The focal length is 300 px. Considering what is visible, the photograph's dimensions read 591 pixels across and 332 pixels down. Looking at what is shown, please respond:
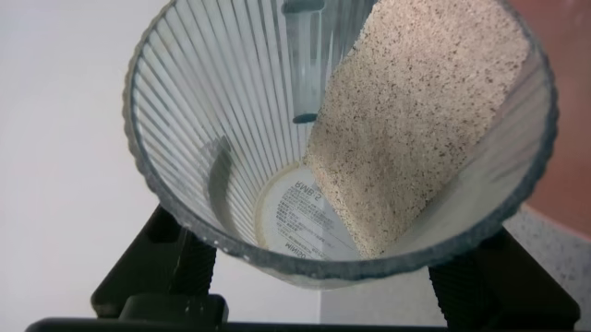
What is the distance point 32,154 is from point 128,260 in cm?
50.6

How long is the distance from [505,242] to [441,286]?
0.02m

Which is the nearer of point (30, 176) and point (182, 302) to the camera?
point (182, 302)

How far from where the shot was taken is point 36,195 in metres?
0.46

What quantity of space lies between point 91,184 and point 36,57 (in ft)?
0.64

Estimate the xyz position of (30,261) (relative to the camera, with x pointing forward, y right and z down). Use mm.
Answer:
(492, -433, 161)

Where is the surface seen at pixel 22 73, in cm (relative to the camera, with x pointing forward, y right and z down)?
(40.8, -36.9, -12.7)

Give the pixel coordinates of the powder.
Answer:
(416, 120)

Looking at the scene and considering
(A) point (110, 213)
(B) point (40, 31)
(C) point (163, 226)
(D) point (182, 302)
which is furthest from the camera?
(A) point (110, 213)

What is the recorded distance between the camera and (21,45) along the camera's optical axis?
0.40 m

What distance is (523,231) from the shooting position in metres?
0.21

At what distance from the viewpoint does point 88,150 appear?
0.46 meters

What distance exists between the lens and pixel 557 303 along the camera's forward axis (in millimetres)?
64

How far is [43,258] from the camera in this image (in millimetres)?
495

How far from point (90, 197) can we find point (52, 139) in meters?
0.10

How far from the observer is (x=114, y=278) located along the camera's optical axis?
6.9 centimetres

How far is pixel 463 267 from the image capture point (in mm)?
79

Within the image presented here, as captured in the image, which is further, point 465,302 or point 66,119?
point 66,119
